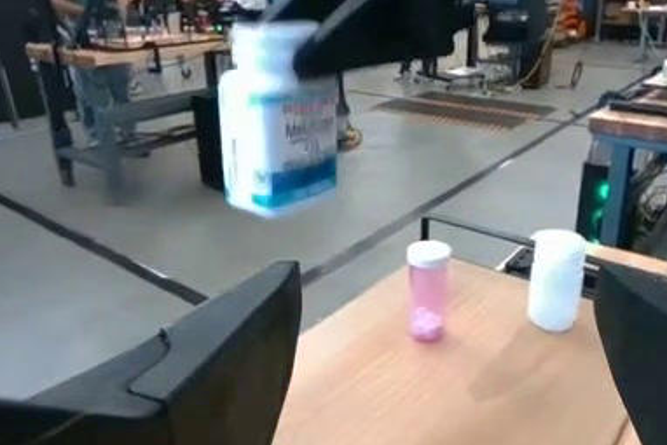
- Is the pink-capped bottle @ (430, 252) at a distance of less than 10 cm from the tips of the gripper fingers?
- no
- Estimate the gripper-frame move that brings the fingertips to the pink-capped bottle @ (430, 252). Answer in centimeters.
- In the end effector's frame, the offset from the fingertips to the pink-capped bottle @ (430, 252) is 0.2 cm to the right, 9.9 cm down and 22.2 cm forward.
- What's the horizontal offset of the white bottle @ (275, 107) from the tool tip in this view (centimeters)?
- Roughly 7.0 cm to the left for the white bottle @ (275, 107).
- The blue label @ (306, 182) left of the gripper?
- yes
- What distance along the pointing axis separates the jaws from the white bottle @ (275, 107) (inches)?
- 6.0 in from the fingertips.
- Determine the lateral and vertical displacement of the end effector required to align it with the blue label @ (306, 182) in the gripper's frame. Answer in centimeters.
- The in-plane displacement from the gripper axis to the blue label @ (306, 182) amounts to 6.1 cm to the left and 3.5 cm down.
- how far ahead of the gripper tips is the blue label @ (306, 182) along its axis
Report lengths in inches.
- That'd be 6.6 in.
